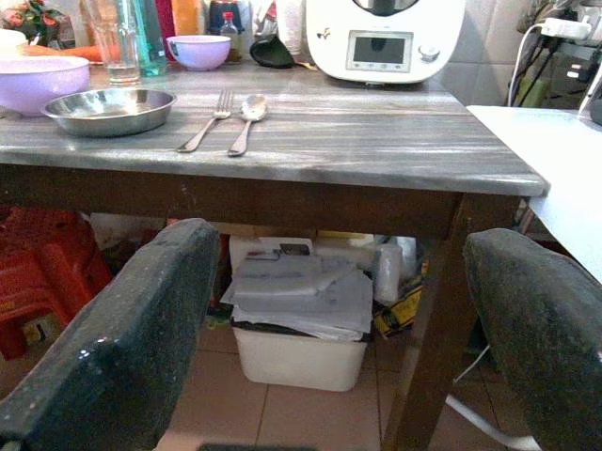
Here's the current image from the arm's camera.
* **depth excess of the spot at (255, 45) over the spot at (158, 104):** 38 centimetres
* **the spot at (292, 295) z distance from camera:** 94 centimetres
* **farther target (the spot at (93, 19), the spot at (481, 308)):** the spot at (93, 19)
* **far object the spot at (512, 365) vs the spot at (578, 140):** the spot at (578, 140)
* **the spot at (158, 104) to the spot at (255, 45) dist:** 47 centimetres
